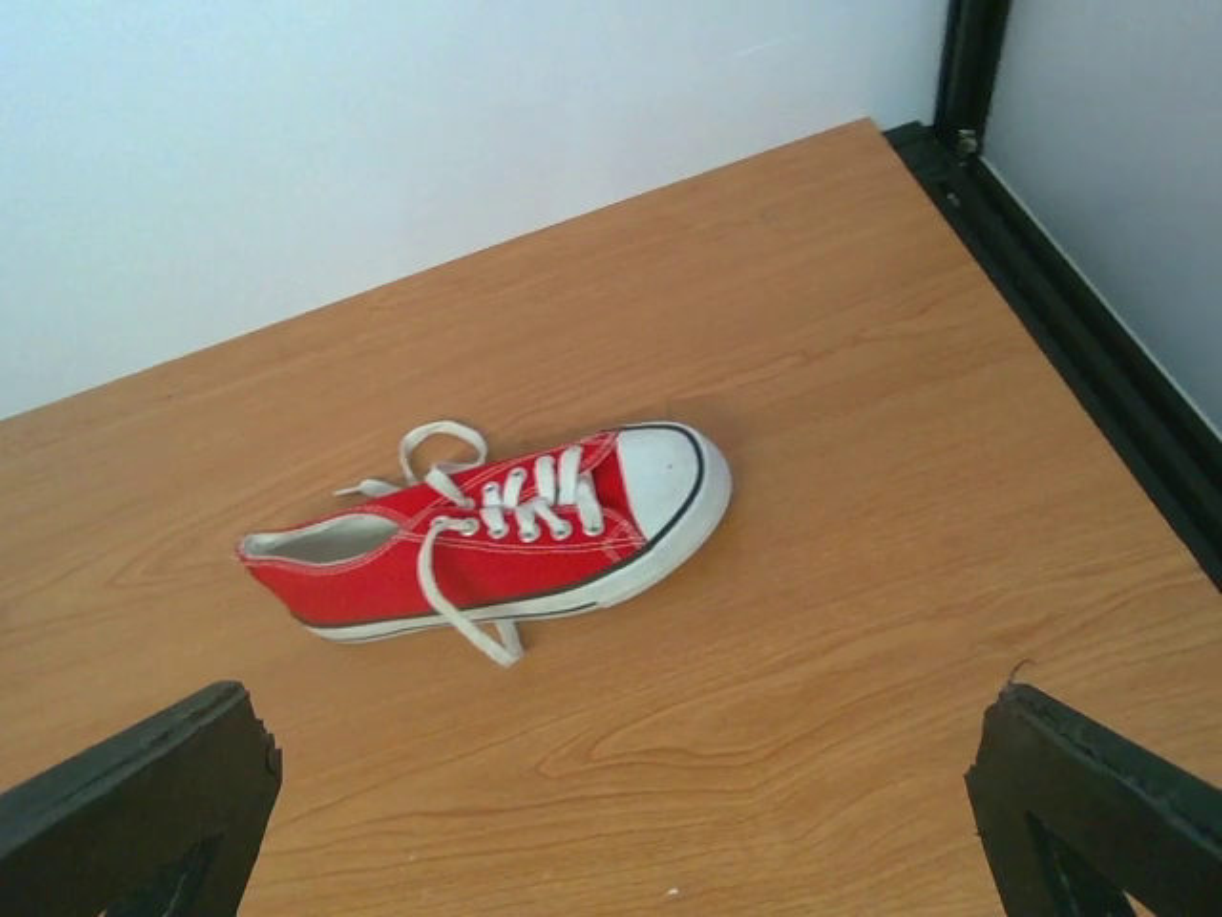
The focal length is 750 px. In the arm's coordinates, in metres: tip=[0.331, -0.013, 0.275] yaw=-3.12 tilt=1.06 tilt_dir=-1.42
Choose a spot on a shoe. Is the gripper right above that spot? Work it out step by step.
Shoe: at (566, 530)
Where the gripper would land: (765, 889)
Gap right in the image ≈ -0.080 m
Gap up in the image ≈ 0.153 m
Image right, in the arm's axes = (cos(yaw), sin(yaw)) = (cos(-3.12), sin(-3.12)) = (-1.000, -0.022)
Image up, in the arm's axes = (-sin(yaw), cos(yaw)) = (0.022, -1.000)
Move = gap right · image right + gap up · image up = -0.080 · (-1.000, -0.022) + 0.153 · (0.022, -1.000) = (0.083, -0.151) m
New position = tip + move = (0.331, -0.013) + (0.083, -0.151) = (0.414, -0.164) m
Distance to move = √(0.083² + (-0.151)²) = 0.172 m
Lined up (within 0.02 m)? 0.172 ≥ 0.02, so no
